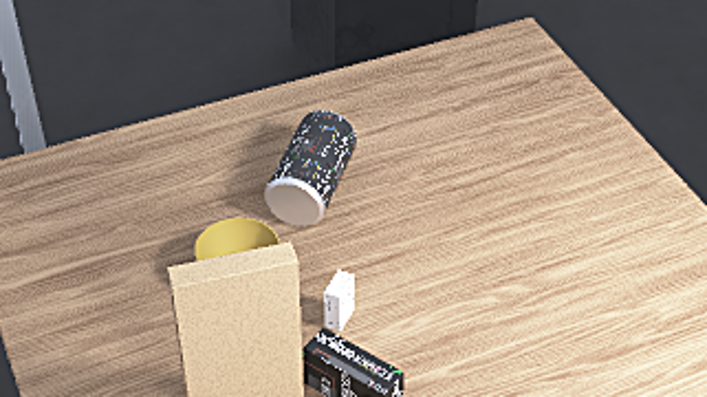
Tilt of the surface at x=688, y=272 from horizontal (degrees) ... 0
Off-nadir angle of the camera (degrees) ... 47
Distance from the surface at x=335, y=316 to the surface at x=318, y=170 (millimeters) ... 171
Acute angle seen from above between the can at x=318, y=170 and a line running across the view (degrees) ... 73
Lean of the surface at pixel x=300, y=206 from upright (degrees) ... 0
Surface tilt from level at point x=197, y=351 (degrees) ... 90
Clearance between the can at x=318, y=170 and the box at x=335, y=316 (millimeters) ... 103
